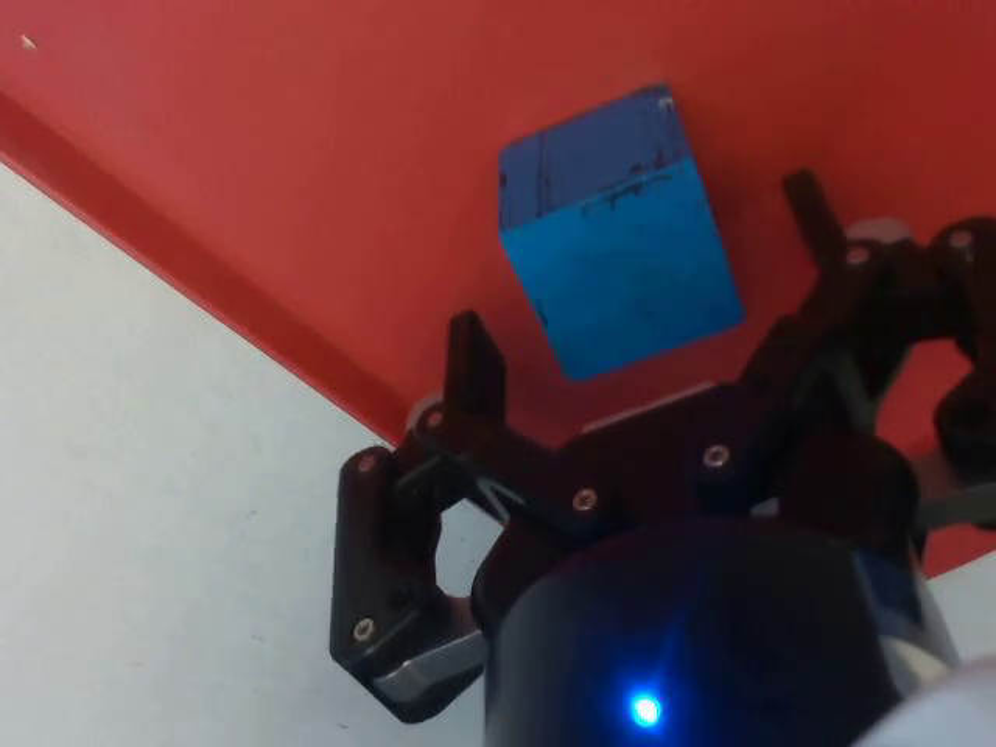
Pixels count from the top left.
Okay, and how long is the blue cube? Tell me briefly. From one end to the other, the blue cube is roughly 6.8 cm.
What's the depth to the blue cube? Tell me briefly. The blue cube has a depth from the camera of 22.7 cm.
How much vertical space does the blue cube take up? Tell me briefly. In this pose, the height of the blue cube is 5.3 cm.
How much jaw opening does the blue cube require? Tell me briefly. Edge to edge, the blue cube spans 4.8 cm.
